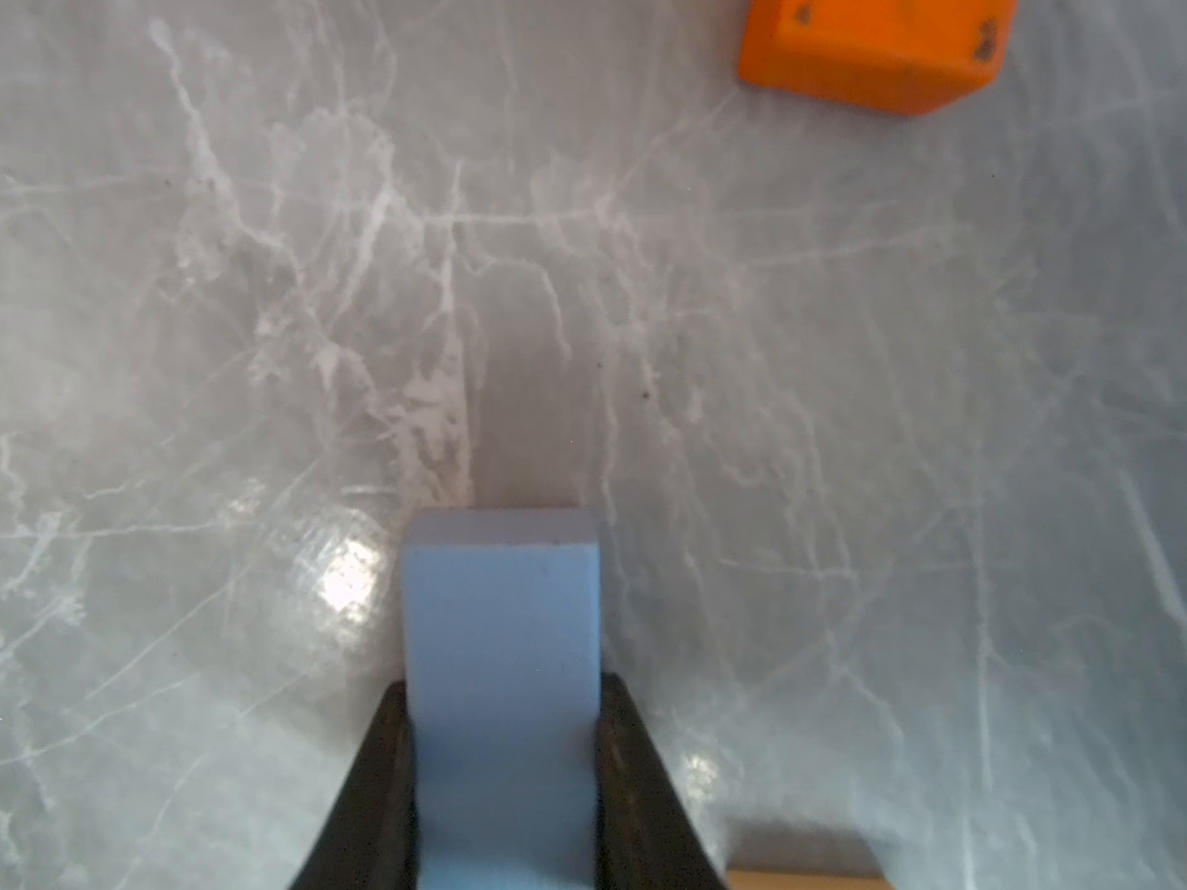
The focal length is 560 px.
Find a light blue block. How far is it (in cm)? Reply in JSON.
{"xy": [499, 569], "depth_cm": 8.0}
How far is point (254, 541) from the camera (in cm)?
9.5
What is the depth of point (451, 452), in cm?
9.2
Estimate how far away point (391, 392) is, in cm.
9.1
